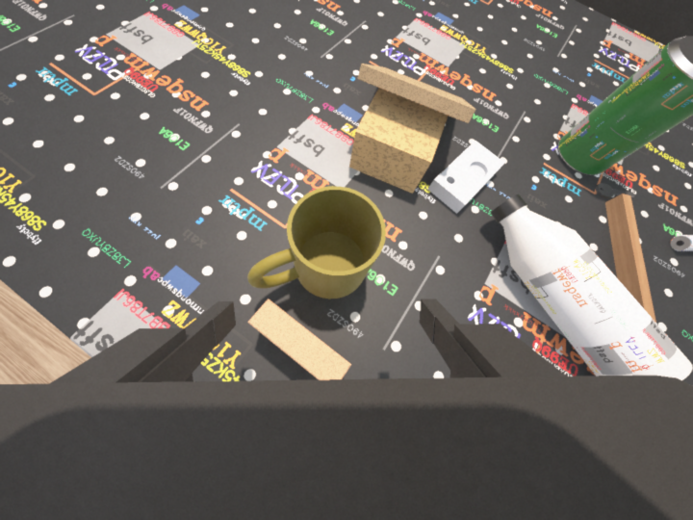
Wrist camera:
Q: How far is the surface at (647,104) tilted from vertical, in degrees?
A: 0
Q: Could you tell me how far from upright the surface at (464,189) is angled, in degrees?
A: 90
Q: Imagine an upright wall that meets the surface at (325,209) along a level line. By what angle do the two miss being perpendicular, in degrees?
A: 90
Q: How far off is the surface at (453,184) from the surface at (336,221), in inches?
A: 5.5
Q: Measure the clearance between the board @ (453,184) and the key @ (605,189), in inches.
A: 5.2
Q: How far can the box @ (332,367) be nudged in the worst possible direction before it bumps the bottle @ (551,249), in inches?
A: 7.2
